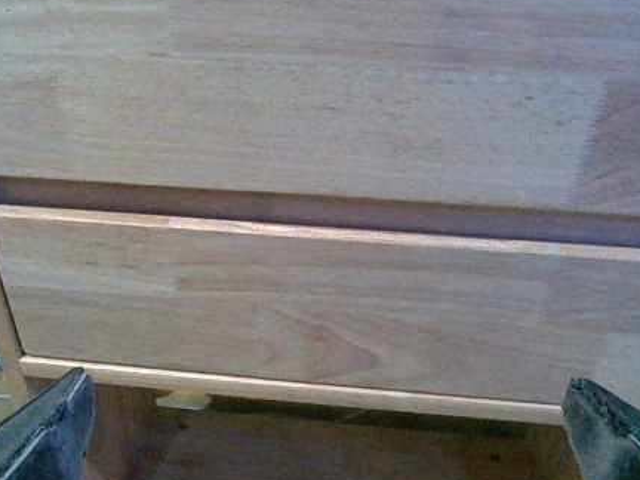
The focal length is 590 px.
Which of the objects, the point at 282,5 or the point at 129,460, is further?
the point at 129,460

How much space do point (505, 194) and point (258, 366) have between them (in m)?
0.216

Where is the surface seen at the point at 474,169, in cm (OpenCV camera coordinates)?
(9.2, -4.2, 36.4)

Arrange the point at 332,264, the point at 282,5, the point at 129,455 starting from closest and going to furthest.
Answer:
the point at 282,5, the point at 332,264, the point at 129,455

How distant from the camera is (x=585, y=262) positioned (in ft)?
1.280

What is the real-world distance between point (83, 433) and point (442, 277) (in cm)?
32.9

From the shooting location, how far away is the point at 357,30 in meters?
0.327

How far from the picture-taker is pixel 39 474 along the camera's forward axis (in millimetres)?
78

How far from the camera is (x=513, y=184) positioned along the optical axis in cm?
36.8

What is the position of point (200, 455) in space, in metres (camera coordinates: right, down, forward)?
(-0.165, 0.299, 0.796)

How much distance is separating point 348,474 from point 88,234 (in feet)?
1.767

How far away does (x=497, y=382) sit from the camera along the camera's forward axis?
445mm

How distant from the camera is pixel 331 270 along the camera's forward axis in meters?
0.402

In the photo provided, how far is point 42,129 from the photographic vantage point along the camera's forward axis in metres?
0.363

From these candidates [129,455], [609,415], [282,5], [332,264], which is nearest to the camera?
[609,415]

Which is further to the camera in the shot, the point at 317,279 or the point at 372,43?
the point at 317,279

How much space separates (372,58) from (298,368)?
0.760 ft

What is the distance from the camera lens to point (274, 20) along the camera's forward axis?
1.069ft

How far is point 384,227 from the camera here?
395 millimetres

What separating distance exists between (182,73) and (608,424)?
1.000 feet

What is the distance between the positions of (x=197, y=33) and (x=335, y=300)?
19.4 centimetres

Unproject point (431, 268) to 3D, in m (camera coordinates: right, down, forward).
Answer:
(0.073, 0.019, 0.398)
